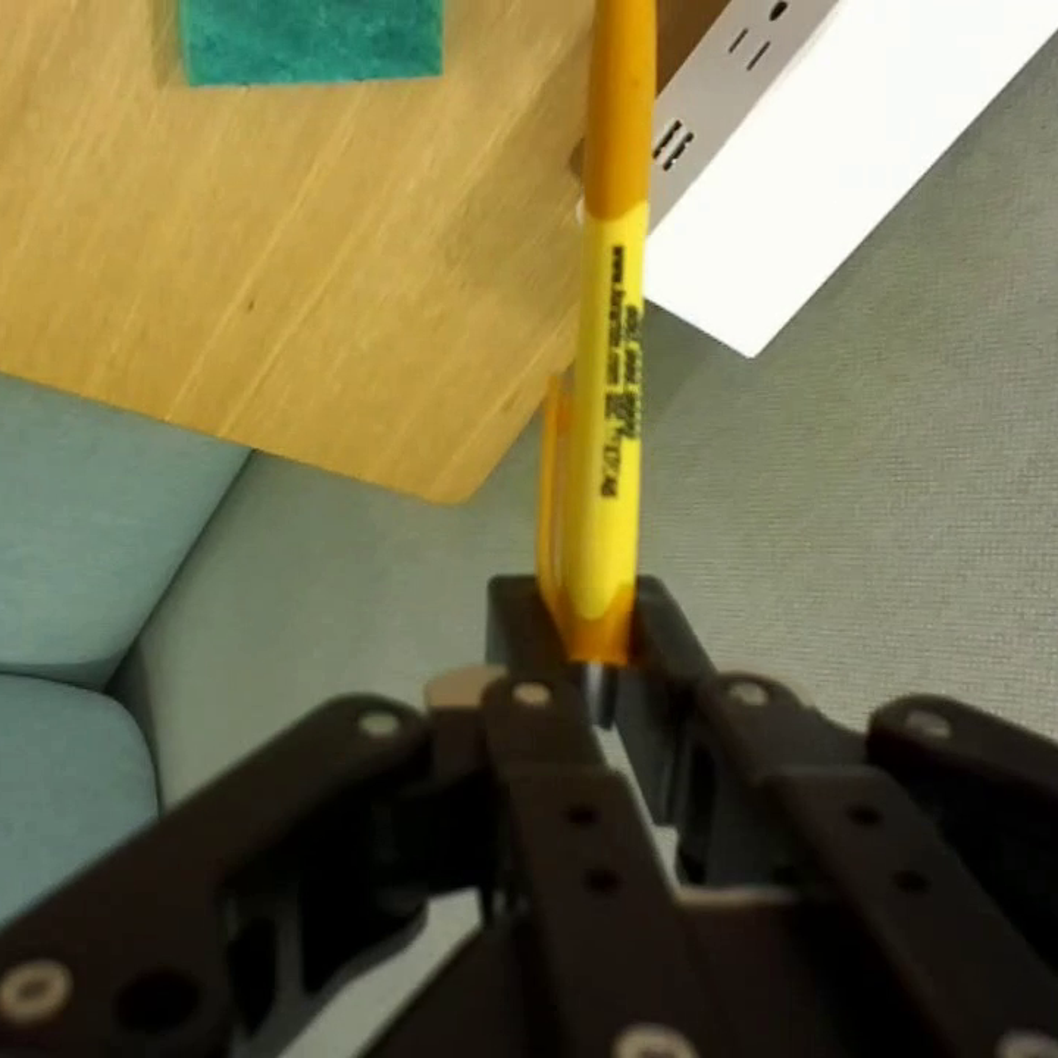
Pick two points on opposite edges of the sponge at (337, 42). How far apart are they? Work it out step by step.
Actual size ≈ 8.0 cm
Edge pixels: (184, 42), (441, 42)
Size in the image = 441 - 184 = 257 px
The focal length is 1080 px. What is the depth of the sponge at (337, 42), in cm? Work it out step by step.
Depth = focal length × actual size / size in the image = 1080 × 8.0 / 257 = 33.6 cm
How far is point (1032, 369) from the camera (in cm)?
38.5
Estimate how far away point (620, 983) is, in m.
0.075
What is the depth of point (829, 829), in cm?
9.5
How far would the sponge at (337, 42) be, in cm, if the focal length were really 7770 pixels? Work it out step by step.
Depth = focal length × actual size / size in the image = 7770 × 8.0 / 257 = 241.9 cm
